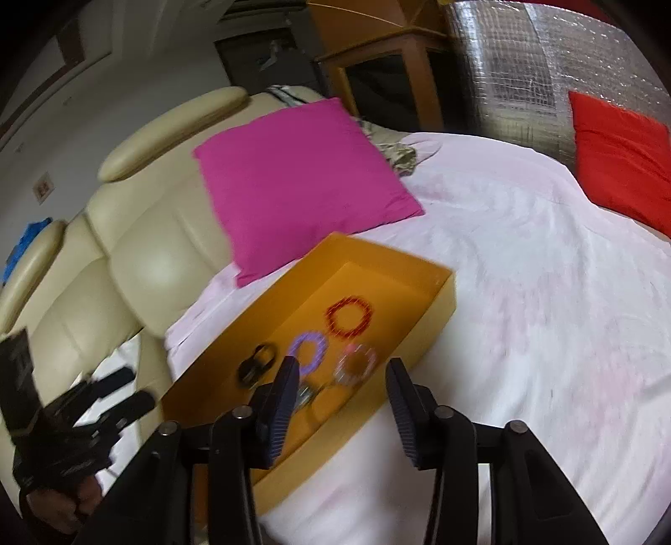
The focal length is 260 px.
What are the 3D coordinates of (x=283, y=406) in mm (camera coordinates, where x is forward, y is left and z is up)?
(85, 20, -39)

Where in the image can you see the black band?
[257, 364]

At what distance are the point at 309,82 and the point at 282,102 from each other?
12.079 feet

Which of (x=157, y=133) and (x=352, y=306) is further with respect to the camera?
(x=157, y=133)

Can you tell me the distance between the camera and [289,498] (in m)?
0.196

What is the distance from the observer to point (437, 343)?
0.861 feet

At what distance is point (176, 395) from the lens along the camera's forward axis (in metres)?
0.285

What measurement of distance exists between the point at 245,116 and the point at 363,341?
75.2cm

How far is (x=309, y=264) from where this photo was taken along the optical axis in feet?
1.187

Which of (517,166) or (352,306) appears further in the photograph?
(517,166)

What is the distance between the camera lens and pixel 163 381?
40.9 cm

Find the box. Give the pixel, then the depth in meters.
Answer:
(432, 318), 0.235 meters

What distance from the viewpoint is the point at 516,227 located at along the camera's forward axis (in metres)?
0.359

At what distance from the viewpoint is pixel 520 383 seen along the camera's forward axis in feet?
0.652

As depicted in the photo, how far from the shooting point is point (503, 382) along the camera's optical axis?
0.679 feet

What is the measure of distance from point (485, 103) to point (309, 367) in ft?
3.340

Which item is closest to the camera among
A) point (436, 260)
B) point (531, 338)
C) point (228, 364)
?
point (531, 338)

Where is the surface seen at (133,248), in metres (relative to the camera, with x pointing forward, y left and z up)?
(0.451, 0.481, 0.110)

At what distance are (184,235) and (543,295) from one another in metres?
0.652
